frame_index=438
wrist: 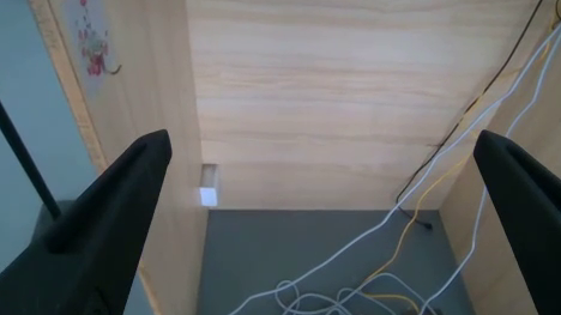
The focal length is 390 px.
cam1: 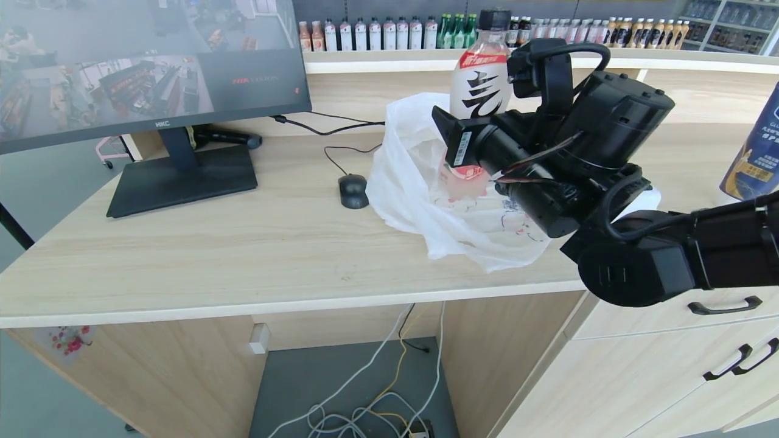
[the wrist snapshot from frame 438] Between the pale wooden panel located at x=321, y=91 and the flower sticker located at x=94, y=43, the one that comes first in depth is the flower sticker.
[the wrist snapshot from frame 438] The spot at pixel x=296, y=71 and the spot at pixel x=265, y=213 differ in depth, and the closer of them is the spot at pixel x=296, y=71.
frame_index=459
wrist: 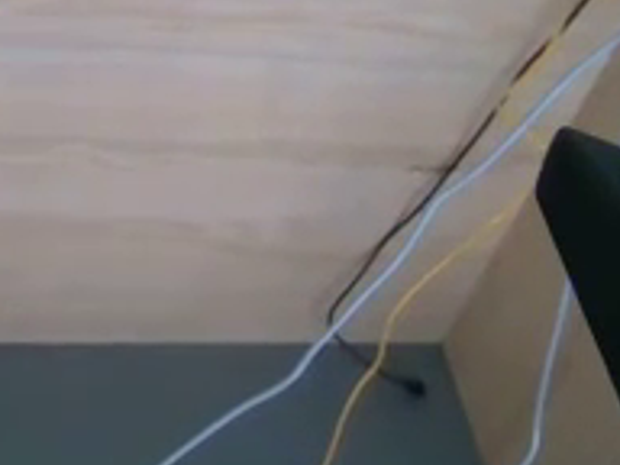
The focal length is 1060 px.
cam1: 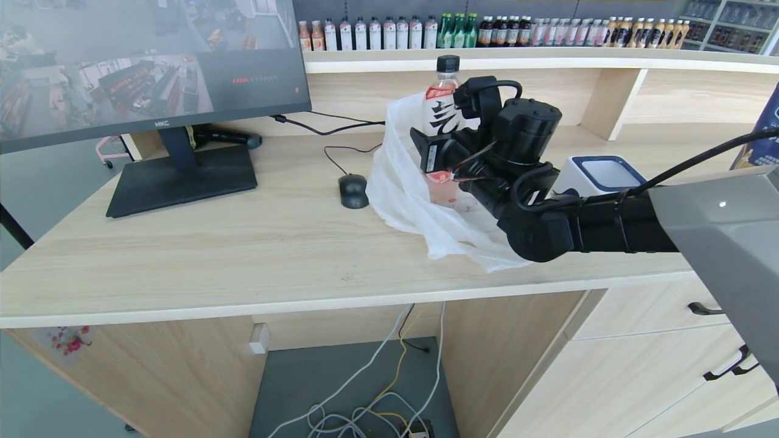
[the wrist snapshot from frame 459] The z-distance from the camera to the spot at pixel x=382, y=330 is 1.336 m.
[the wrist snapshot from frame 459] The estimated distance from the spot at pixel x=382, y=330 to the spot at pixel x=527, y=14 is 0.445 m.
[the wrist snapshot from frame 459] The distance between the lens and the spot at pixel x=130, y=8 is 0.916 m.
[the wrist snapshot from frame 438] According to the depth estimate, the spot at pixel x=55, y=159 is 1.448 m from the camera.
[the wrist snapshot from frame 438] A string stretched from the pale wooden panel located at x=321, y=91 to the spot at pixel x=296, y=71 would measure 0.084 m.
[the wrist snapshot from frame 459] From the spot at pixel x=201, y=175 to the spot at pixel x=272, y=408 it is 0.306 m.
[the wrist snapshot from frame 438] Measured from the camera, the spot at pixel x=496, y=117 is 1.006 m away.
